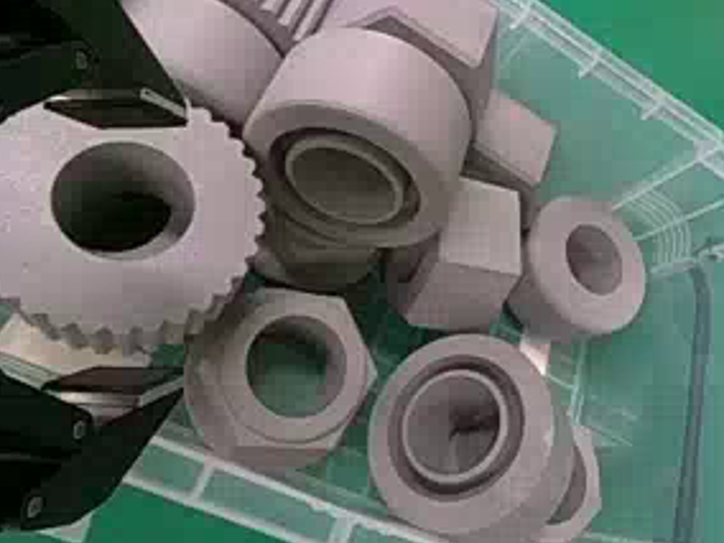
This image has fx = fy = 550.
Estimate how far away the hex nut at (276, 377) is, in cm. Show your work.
Actual span ≈ 8.5 cm
Opposite edges: (276, 289), (276, 465)
Span in the image = 465 − 289 = 176 px
Distance = focal length × actual span ÷ span in the image = 550 × 8.5 ÷ 176 = 26.6 cm
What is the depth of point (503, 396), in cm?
26.9
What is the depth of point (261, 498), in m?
0.169
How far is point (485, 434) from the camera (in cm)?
31.0
